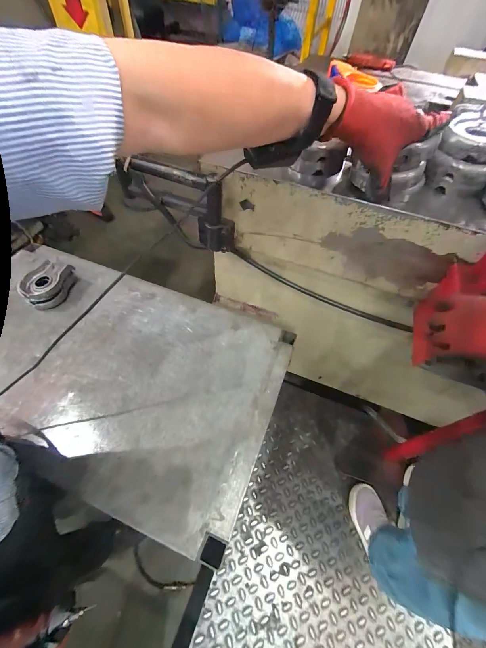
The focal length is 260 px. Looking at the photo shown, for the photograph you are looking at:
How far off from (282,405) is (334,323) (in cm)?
48.0

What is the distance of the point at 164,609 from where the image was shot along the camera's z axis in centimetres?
89.4

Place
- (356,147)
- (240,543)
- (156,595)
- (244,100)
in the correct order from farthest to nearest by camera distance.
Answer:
(156,595) > (240,543) > (356,147) > (244,100)

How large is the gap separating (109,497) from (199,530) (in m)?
0.18

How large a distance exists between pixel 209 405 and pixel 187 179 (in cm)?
45.3

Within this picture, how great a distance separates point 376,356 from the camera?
745mm

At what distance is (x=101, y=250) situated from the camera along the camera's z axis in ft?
6.28

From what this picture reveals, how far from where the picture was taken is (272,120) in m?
0.26

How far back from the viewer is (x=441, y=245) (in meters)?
0.41

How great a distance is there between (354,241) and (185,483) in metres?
0.55

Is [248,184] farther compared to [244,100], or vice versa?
[248,184]

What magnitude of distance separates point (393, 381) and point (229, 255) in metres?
0.63

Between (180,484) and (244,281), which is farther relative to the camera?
(244,281)

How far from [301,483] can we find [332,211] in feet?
2.83

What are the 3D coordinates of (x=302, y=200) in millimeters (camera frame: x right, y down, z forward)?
(97, -202, 426)

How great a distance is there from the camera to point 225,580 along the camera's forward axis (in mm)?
745

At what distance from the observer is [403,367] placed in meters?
0.73

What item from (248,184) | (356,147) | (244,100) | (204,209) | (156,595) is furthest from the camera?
(156,595)

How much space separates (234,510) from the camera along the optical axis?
0.48 m

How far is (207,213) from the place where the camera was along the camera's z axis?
1.646 ft

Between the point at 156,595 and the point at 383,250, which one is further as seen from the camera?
the point at 156,595

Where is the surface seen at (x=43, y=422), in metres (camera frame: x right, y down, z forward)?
(-0.416, 0.205, 0.544)

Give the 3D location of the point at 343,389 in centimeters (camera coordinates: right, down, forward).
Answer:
(36.6, 23.9, 95.6)
